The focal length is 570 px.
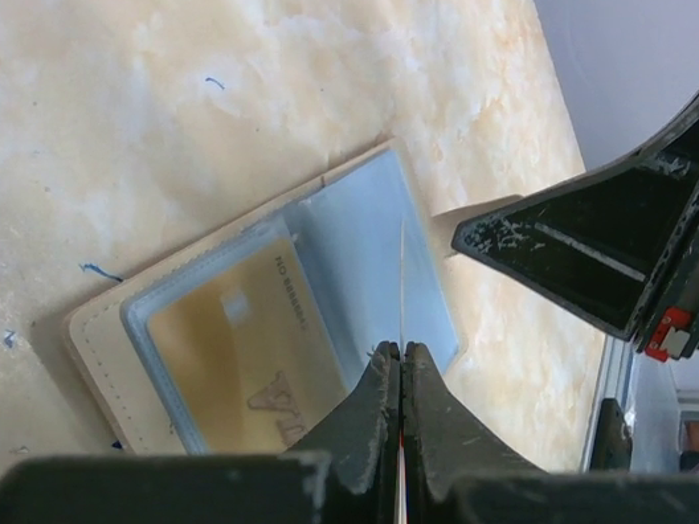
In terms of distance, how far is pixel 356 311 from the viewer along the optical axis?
205mm

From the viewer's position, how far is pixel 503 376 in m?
0.31

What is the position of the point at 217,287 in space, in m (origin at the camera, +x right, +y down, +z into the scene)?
(-0.035, 0.007, 0.158)

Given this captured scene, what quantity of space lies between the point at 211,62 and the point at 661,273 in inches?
6.27

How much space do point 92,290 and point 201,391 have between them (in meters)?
0.04

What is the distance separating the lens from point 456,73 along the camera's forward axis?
0.981 ft

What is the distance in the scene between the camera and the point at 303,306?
0.18 metres

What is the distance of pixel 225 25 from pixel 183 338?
97 millimetres

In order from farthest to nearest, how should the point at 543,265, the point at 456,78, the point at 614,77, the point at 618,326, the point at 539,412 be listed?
the point at 614,77
the point at 539,412
the point at 456,78
the point at 543,265
the point at 618,326

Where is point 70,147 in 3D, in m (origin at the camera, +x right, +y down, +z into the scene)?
(-0.065, -0.027, 0.140)

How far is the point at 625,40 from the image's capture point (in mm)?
461

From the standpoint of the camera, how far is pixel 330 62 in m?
0.22

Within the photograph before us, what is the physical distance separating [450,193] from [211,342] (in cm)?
16.5

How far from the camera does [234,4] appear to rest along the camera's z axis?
184 millimetres

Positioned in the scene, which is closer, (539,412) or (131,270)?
(131,270)

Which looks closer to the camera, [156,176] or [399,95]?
[156,176]

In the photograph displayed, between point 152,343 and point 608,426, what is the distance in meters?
0.40

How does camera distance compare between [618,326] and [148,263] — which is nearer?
[148,263]

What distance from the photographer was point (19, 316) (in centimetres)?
12.7

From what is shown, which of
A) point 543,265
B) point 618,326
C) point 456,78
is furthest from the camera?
point 456,78

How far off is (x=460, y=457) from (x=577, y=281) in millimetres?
154

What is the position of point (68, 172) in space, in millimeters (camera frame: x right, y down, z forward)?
(-65, -21, 139)

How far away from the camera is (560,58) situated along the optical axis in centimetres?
49.2
